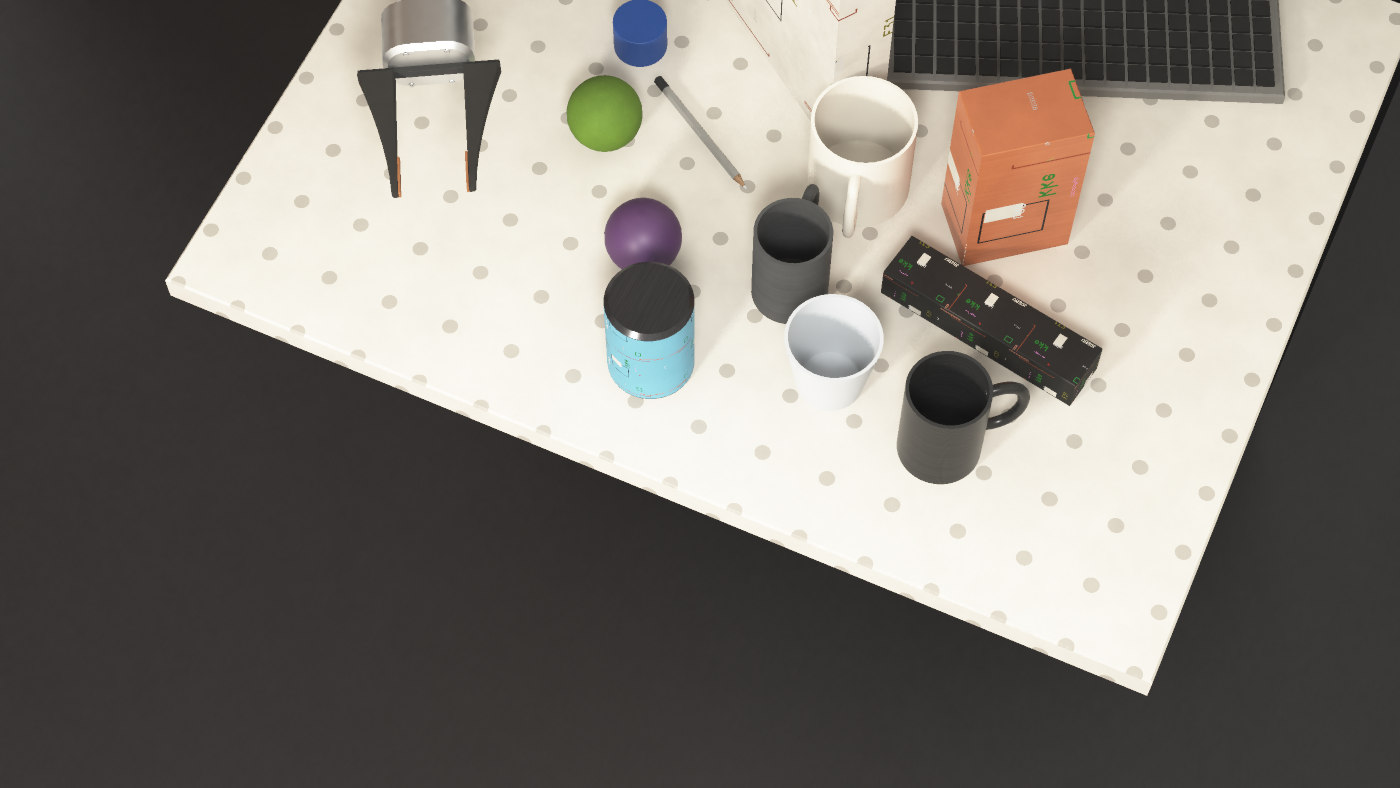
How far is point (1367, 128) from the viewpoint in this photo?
232.2cm

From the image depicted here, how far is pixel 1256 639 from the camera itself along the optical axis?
3112 millimetres

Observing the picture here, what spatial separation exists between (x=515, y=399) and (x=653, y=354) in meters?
0.14

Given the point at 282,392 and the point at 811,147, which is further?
the point at 282,392

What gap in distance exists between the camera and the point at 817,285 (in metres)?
2.19

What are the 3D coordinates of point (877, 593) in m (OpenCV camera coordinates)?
(0.213, 0.240, 3.139)

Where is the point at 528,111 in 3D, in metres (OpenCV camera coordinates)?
(-0.153, -0.252, 2.329)

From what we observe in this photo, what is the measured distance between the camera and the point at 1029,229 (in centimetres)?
222.6

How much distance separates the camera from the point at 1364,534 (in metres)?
3.17

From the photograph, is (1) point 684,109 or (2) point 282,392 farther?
(2) point 282,392

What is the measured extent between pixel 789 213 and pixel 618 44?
10.39 inches

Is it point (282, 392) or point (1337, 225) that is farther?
point (282, 392)

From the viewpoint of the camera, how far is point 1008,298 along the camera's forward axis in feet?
7.21

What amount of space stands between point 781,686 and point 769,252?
3.179 ft

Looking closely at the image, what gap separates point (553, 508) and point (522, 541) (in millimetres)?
57

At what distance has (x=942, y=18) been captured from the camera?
2.36m

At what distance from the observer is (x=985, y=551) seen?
2132 millimetres
